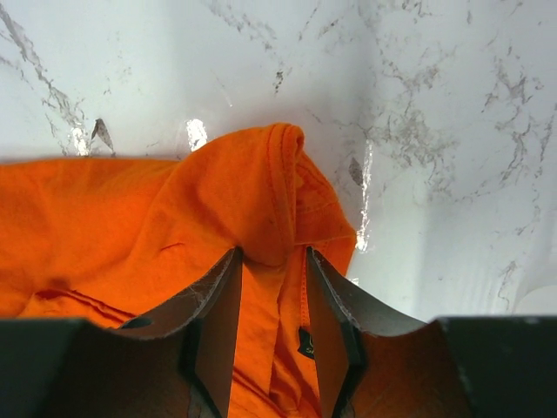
Comparing how far the point at (324, 296) and the point at (242, 92) are from the camera, the nearer is the point at (324, 296).
The distance between the lens and the point at (325, 112) is 6.0 in.
The point at (246, 186) is at a depth of 5.5 in.
distance from the point at (246, 186) to the point at (325, 112) is roughly 2.0 in
The point at (304, 101) lies at roughly 6.0 in from the camera.
Measured from the camera, the point at (207, 83) is 6.1 in away.
The camera's distance to the point at (328, 280) comes out to 4.1 in.
The distance from the point at (324, 296) to the point at (242, 92) is 4.0 in.
